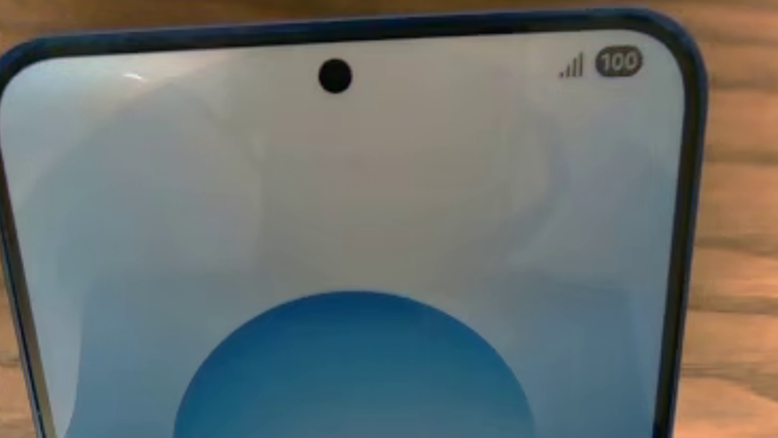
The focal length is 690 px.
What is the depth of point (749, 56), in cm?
11.9
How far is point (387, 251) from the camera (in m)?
0.07
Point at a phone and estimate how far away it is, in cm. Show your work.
Pixel: (345, 215)
Opposite edges: (24, 367), (676, 355)
Size in pixels = √((676 − 24)² + (367 − 355)²) = 652 px
True size ≈ 7.4 cm
Depth = focal length × true size / size in pixels = 690 × 7.4 / 652 = 7.8 cm
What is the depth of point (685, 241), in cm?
7.3
